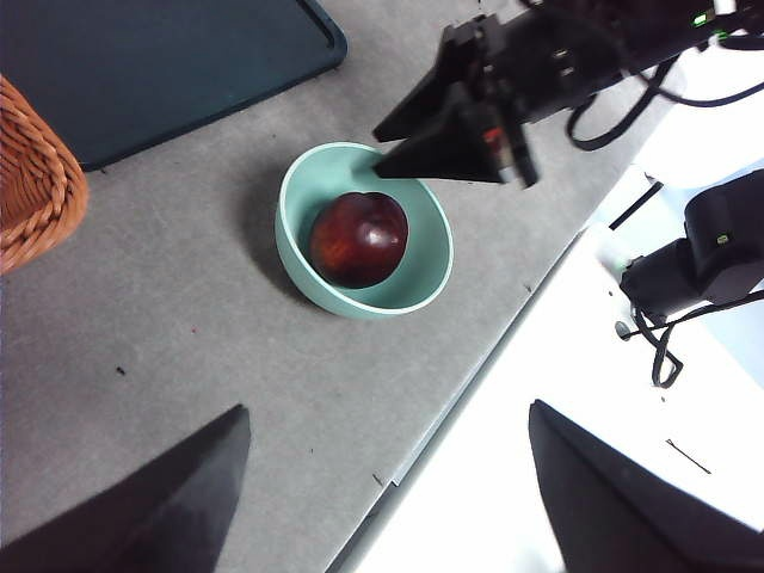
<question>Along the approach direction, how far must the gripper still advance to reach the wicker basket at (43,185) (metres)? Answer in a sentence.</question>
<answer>To be level with the wicker basket at (43,185), the gripper must still advance 0.143 m.</answer>
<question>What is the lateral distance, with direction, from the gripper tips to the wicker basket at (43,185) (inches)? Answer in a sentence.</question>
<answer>The lateral offset of the wicker basket at (43,185) from the gripper fingertips is 6.3 in left.</answer>
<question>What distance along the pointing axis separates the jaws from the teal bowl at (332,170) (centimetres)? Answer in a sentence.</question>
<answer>To be level with the teal bowl at (332,170), the gripper must still advance 26.9 cm.</answer>
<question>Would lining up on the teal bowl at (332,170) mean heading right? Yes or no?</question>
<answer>no</answer>
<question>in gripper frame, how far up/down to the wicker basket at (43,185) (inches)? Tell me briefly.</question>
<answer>Move the gripper 1.1 in up.</answer>
